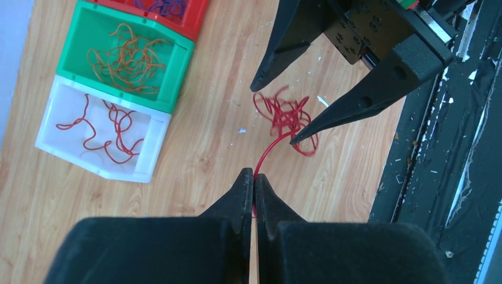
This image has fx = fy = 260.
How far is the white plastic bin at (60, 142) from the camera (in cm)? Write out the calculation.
Actual size ≈ 18.8 cm
Edge pixels: (44, 113), (159, 153)
Size in pixels = sqrt((159 - 44)^2 + (153 - 113)^2) = 122 px
Distance = focal length * actual size / size in pixels = 260 * 18.8 / 122 = 40.1 cm
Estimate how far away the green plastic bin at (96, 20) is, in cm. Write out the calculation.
Actual size ≈ 18.8 cm
Edge pixels: (67, 36), (184, 75)
Size in pixels = sqrt((184 - 67)^2 + (75 - 36)^2) = 123 px
Distance = focal length * actual size / size in pixels = 260 * 18.8 / 123 = 39.7 cm
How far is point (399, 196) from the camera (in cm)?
38.0
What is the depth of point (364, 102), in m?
0.155
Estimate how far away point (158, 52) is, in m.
0.440
